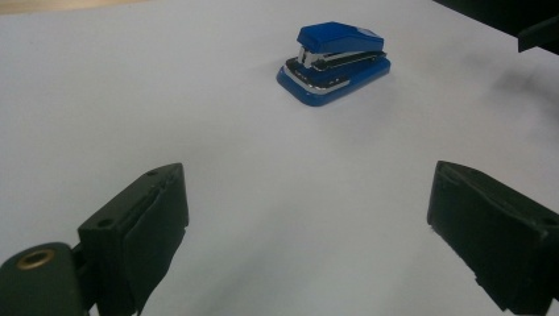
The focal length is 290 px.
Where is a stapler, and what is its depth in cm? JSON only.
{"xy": [340, 62], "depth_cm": 26.8}
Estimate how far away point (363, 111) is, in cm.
26.8
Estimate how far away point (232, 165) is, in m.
0.201
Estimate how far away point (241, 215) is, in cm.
17.6
